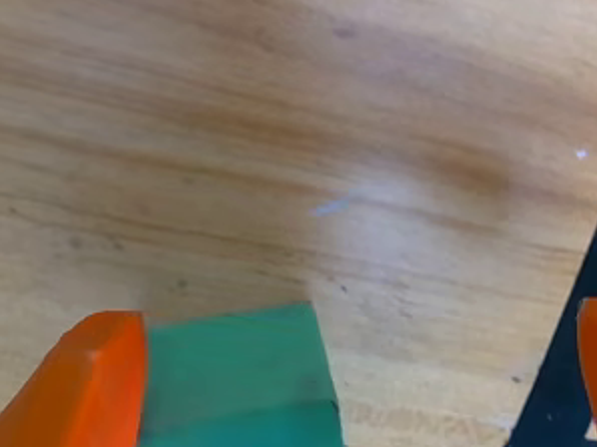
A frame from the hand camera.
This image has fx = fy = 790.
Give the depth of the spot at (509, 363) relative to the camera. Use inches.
Close to 7.4 in.

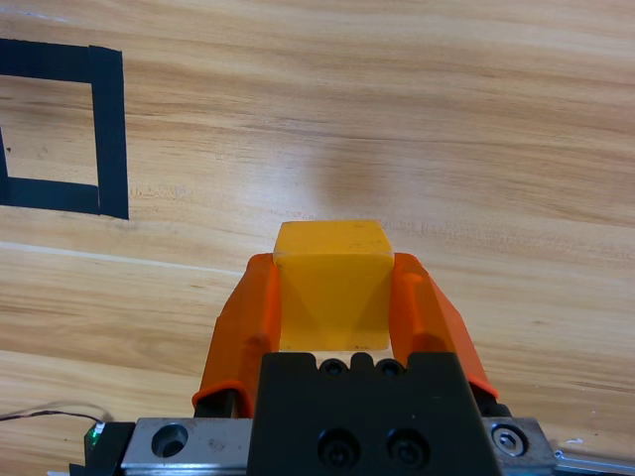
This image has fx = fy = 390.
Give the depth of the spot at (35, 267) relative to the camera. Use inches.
Close to 10.8 in.

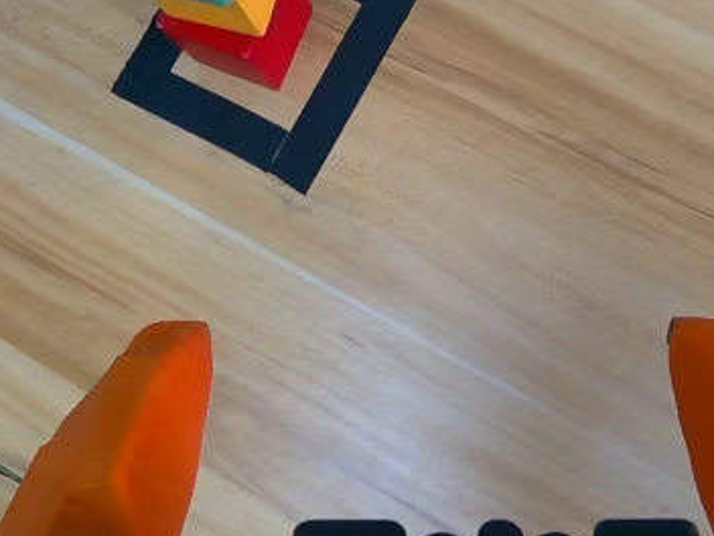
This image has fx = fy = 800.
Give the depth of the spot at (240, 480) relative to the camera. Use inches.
Close to 13.0 in.

